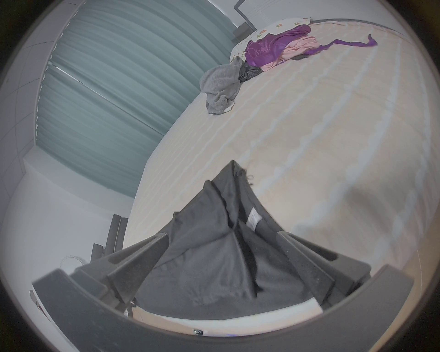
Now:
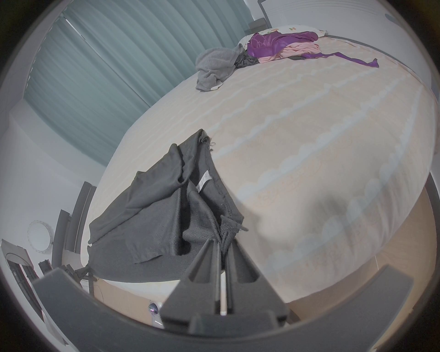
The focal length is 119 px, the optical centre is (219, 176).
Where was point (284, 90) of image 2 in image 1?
[306, 101]
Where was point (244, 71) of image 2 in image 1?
[251, 84]
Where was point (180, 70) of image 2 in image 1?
[181, 94]
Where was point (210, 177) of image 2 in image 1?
[260, 217]
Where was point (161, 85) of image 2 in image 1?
[168, 111]
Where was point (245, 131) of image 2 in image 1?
[282, 159]
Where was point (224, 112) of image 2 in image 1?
[250, 137]
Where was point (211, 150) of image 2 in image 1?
[251, 184]
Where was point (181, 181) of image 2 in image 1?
[231, 226]
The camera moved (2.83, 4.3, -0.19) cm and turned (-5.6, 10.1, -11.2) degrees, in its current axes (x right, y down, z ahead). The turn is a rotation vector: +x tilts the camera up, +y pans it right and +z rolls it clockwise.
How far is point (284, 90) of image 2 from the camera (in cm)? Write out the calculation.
In image 1: (306, 101)
Lens distortion: too large to triangulate
Depth by eye ≈ 18.2 cm
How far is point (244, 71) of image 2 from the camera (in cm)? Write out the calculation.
In image 1: (251, 84)
Lens distortion: too large to triangulate
Depth by eye ≈ 33.2 cm
